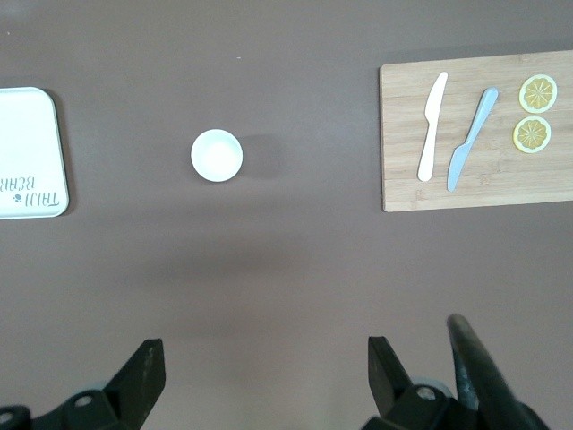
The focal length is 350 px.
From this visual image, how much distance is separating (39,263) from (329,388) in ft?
1.957

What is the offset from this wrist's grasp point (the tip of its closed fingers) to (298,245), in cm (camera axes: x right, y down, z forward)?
(2.8, -0.9, 45.5)

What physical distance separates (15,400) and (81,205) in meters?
0.435

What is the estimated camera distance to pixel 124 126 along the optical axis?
1.948 ft

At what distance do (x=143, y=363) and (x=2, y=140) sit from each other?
2.218 ft

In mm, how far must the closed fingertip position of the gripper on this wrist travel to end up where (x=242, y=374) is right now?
565

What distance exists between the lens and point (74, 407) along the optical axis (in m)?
0.100

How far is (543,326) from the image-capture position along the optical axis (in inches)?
24.71

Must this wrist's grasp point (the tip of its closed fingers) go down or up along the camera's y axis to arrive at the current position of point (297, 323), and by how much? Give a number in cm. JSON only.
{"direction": "down", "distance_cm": 14.0}

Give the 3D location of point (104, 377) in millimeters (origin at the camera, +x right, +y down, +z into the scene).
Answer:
(-365, 319, 679)

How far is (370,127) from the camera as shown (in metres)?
0.579

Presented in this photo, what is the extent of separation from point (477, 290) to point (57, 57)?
2.734 feet

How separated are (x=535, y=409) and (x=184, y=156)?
0.808 meters

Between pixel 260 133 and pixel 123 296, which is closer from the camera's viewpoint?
pixel 260 133

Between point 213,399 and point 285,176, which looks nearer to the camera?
point 285,176

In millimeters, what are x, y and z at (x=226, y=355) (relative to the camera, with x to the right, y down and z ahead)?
(-120, 265, 660)

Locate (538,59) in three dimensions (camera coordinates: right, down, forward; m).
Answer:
(0.399, -0.250, 0.548)

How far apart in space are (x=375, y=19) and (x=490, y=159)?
297 millimetres

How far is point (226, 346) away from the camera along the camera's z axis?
0.658 metres

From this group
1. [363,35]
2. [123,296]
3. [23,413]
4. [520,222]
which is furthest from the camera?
[123,296]

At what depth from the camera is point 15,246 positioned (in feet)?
2.095

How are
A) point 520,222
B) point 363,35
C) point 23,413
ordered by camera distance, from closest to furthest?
point 23,413 → point 363,35 → point 520,222

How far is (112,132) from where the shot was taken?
596mm

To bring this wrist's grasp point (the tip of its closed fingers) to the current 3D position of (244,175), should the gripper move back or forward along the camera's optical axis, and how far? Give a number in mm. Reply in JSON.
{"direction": "forward", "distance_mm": 437}

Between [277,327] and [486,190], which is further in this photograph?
[277,327]

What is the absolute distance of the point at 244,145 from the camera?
1.942 feet

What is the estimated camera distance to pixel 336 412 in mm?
675
